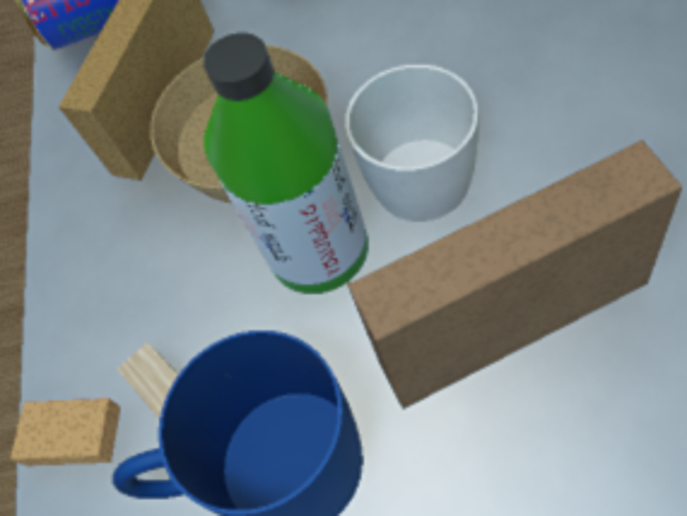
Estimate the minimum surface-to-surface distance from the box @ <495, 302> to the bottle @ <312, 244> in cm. 5.8
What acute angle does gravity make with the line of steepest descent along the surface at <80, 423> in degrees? 90
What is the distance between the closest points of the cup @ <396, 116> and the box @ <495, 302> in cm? 6.5
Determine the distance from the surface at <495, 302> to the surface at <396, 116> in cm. 18.4
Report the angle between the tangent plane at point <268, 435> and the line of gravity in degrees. 90
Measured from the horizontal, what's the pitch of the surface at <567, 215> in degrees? 0
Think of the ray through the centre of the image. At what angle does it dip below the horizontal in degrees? 60
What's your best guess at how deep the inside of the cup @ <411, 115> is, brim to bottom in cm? 6.7
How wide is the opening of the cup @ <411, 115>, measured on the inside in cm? 7.6
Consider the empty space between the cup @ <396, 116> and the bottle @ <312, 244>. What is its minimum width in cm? 1.1
